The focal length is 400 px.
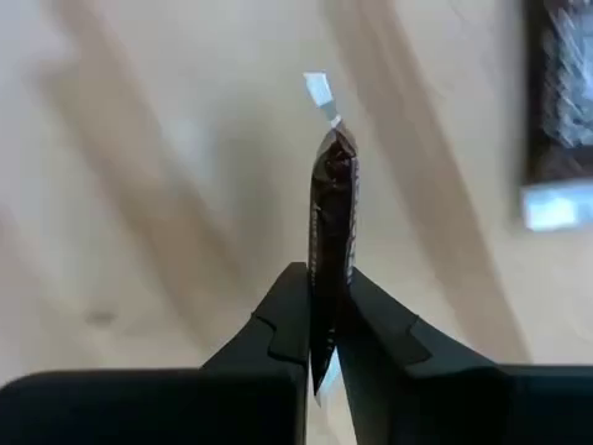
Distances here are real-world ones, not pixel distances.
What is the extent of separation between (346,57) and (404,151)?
33 millimetres

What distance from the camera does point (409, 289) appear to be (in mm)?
132

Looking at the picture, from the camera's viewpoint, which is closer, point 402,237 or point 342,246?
point 342,246

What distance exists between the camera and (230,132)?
0.121 meters

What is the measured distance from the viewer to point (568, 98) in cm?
11.4

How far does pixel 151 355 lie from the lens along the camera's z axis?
135 mm

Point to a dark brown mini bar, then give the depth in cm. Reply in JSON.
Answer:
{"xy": [334, 199], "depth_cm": 8.3}

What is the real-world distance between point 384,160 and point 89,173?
0.297 feet

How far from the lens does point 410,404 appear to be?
5.6cm

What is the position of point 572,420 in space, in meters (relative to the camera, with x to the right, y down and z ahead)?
(0.026, 0.019, 0.038)

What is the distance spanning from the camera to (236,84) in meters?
0.118

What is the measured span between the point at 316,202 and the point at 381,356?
0.106ft

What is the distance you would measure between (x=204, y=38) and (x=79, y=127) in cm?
4.6

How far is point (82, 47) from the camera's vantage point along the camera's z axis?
4.55 inches

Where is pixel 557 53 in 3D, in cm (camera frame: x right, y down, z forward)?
(7.3, -4.7, 11.2)

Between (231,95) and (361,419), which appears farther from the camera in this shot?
(231,95)

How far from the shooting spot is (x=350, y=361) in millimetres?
85
